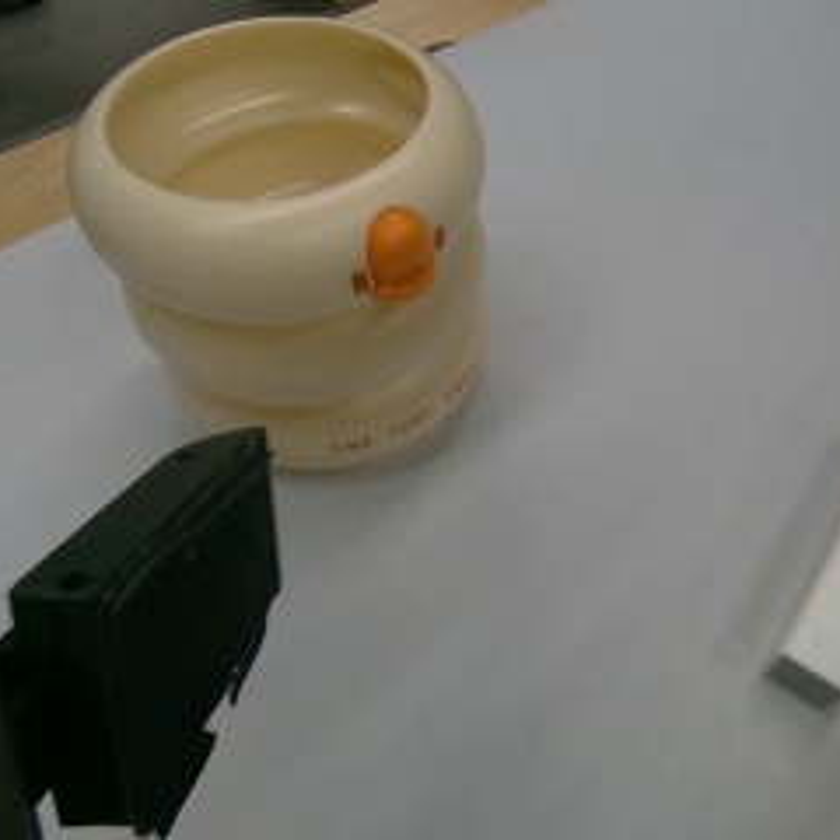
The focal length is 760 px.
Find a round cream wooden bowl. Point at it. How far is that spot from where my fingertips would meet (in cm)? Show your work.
Where the fingertips would meet: at (569, 470), depth ≈ 11.4 cm
Round cream wooden bowl: at (278, 141), depth ≈ 22.8 cm
Ahead = object depth - fingertip depth = 22.8 - 11.4 = 11.4 cm
Right of the fingertips ≈ -7.8 cm
Down from the fingertips ≈ -9.1 cm
Distance = √(ahead² + right² + down²) = √(11.4² + (-7.8)² + (-9.1)²) = 16.5 cm
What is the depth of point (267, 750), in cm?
19.3
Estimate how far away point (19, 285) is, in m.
0.29
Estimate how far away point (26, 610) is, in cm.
6.2
